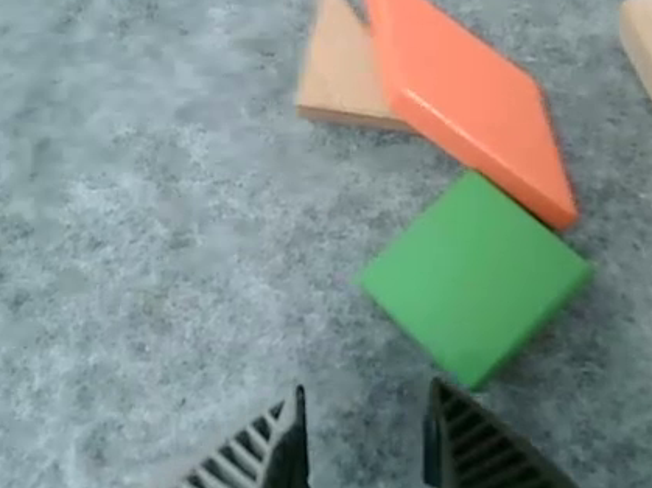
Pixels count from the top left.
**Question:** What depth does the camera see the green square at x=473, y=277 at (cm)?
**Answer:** 13.9 cm.

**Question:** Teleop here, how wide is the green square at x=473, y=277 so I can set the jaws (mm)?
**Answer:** 34 mm.

